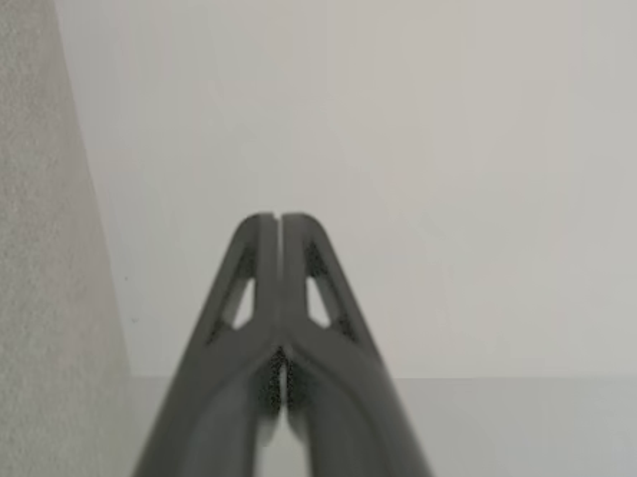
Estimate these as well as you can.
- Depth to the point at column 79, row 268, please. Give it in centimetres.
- 42.8 cm.
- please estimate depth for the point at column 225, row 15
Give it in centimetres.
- 56.3 cm.
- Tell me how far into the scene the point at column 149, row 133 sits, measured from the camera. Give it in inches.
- 25.6 in.
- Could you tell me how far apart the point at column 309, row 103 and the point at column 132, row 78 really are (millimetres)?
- 161 mm.
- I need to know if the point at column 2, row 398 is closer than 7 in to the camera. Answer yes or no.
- No.
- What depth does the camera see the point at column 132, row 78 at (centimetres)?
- 61.0 cm.
